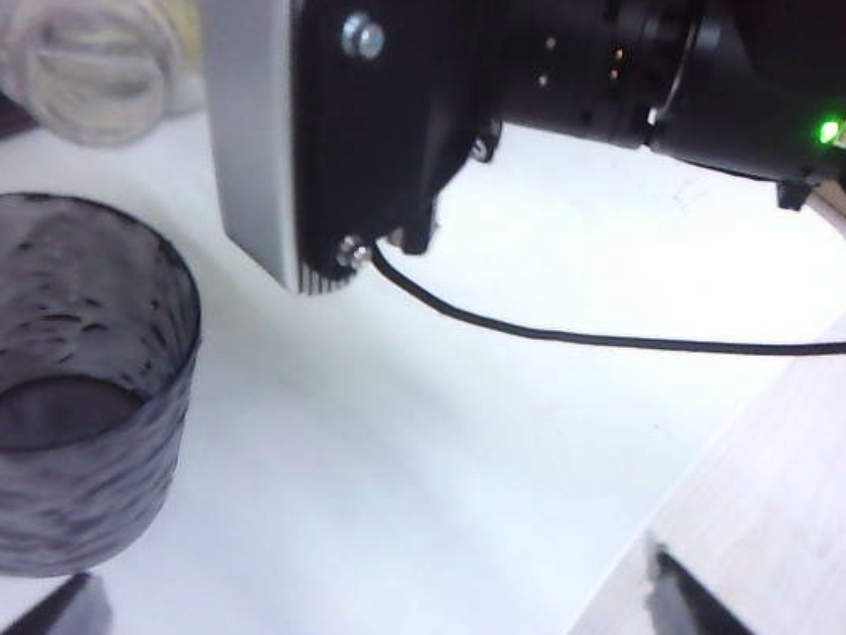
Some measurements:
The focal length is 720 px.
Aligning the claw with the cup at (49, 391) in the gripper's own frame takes 135 mm to the left and 78 mm down.
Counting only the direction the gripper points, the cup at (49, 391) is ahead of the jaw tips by 147 mm.
